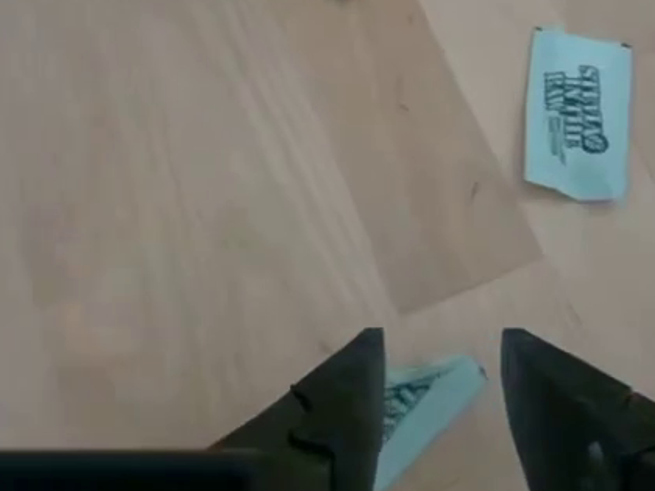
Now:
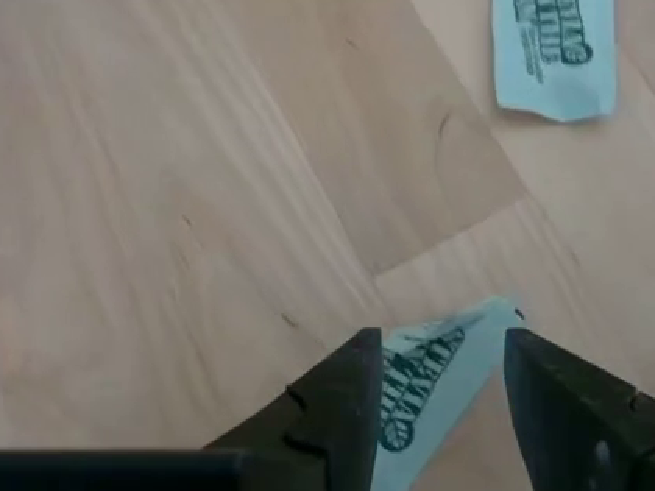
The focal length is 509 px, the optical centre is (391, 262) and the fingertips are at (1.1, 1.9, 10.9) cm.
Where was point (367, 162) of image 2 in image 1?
[406, 213]
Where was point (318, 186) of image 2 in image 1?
[362, 229]
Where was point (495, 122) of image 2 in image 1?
[520, 192]
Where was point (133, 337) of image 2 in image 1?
[182, 344]
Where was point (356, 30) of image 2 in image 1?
[408, 96]
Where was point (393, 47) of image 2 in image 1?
[439, 116]
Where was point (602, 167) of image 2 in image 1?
[609, 244]
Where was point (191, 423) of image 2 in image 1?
[221, 424]
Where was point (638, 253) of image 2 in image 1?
[632, 321]
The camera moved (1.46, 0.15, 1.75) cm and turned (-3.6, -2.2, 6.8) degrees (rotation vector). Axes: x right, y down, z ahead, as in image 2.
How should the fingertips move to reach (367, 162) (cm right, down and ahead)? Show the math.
In image 1: (406, 213)
Lens distortion: small
Without the rotation = (406, 213) rotated by (3.6, 2.2, -6.8) degrees = (418, 178)
Disparity in x = 418 - 367 = 51 px
Pixels from centre = 418 - 391 = 27 px
Depth = (focal length * move right - pixels from centre * move ahead) / disparity = (509 * 1.46 - 27 * 1.75) / 51 = (743.14 - 47.25) / 51 = 695.89 / 51 = 13.6 cm
Right of the camera = (x - centre x) * depth / focal length = (367 - 391) * 13.6 / 509 = -0.6 cm
Down from the camera = (y - centre y) * depth / focal length = (162 - 262) * 13.6 / 509 = -2.7 cm
Offset = (right, down, depth) - fingertips = (-0.6, -2.7, 13.6) - (1.1, 1.9, 10.9) = (-1.7, -4.6, 2.7) cm
Between the fingers? no
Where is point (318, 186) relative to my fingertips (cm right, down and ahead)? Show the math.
In image 1: (362, 229)
Lens distortion: small
Without the rotation = (362, 229) rotated by (3.6, 2.2, -6.8) degrees = (376, 199)
Disparity in x = 376 - 318 = 58 px
Pixels from centre = 376 - 391 = -15 px
Depth = (focal length * move right - pixels from centre * move ahead) / disparity = (509 * 1.46 - (-15) * 1.75) / 58 = (743.14 - (-26.25)) / 58 = 769.39 / 58 = 13.3 cm
Right of the camera = (x - centre x) * depth / focal length = (318 - 391) * 13.3 / 509 = -1.9 cm
Down from the camera = (y - centre y) * depth / focal length = (186 - 262) * 13.3 / 509 = -2.0 cm
Offset = (right, down, depth) - fingertips = (-1.9, -2.0, 13.3) - (1.1, 1.9, 10.9) = (-3.0, -3.9, 2.4) cm
Between the fingers? no
